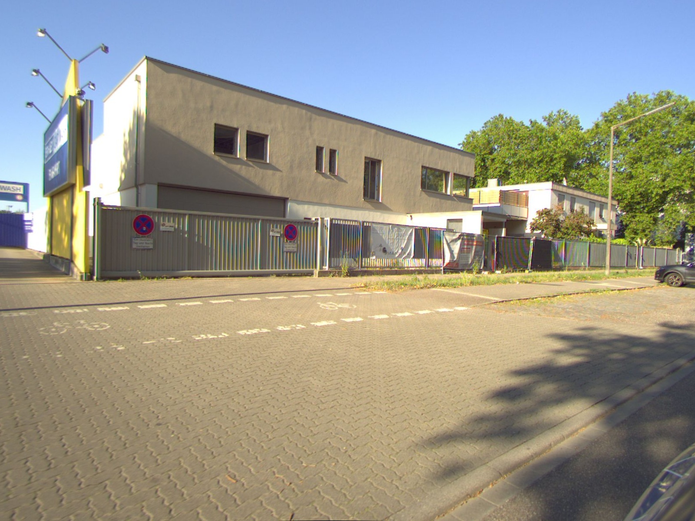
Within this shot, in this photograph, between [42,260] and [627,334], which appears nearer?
[627,334]

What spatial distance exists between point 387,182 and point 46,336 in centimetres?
2085

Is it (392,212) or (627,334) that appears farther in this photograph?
(392,212)

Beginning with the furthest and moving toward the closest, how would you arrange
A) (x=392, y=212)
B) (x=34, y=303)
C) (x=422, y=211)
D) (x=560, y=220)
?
(x=560, y=220) > (x=422, y=211) > (x=392, y=212) > (x=34, y=303)

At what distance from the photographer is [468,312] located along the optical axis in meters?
9.41

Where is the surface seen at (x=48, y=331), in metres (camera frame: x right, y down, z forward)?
(-4.15, 0.94, 5.83)

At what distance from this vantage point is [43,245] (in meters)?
18.1

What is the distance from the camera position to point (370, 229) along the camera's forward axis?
17.2 meters

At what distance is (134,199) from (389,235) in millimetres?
10530

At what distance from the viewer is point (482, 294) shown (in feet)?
39.5

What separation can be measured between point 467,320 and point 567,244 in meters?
24.3

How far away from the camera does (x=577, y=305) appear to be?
38.3 feet

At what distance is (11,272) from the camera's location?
11843mm

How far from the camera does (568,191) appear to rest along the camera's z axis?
40.7m

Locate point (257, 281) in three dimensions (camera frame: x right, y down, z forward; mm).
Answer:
(-2669, 583, 12734)

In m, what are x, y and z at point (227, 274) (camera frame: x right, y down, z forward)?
(-3.87, 0.42, 13.83)

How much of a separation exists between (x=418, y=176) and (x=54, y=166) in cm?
1896

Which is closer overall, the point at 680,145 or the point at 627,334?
the point at 627,334

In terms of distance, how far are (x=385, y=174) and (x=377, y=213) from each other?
221 cm

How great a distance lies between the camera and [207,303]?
8.59 metres

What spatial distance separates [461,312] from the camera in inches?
370

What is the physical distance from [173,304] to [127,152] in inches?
480

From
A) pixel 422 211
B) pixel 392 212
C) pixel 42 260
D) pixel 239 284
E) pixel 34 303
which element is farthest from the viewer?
pixel 422 211
